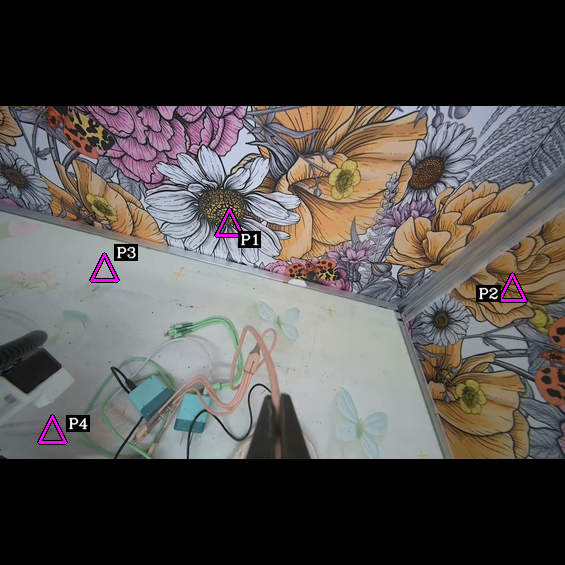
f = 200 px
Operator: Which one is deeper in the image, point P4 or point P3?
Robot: point P3
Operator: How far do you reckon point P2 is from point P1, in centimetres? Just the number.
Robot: 59.2
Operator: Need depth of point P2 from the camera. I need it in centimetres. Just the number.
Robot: 39.9
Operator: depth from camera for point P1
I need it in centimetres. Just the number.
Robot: 46.4
